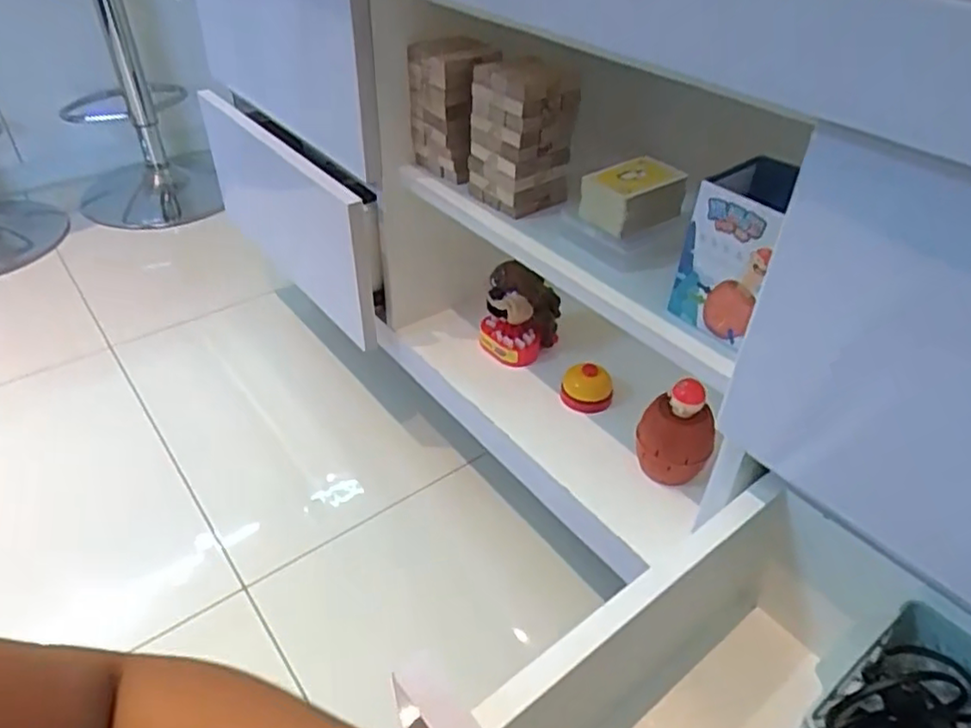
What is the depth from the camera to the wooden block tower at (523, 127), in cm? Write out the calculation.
Edge pixels: (520, 57), (520, 218)
True size across the line of sight ≈ 16.5 cm
Size in the image = 218 - 57 = 161 px
Focal length ≈ 670 px
Distance = focal length × true size / size in the image = 670 × 16.5 / 161 = 68.7 cm
